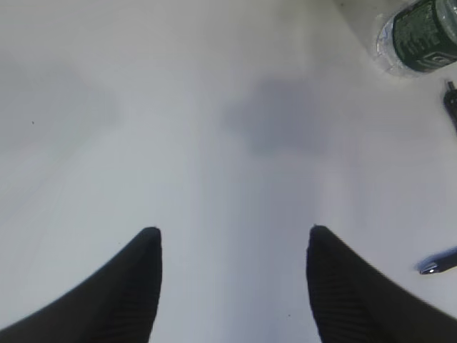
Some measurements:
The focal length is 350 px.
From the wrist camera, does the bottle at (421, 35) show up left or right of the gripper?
That's right.

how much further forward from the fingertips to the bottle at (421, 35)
The bottle at (421, 35) is 17.8 cm ahead.

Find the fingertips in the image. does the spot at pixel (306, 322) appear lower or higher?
In the image, the spot at pixel (306, 322) appears lower than the fingertips.

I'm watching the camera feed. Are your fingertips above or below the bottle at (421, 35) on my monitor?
The fingertips appear below the bottle at (421, 35) in the image.

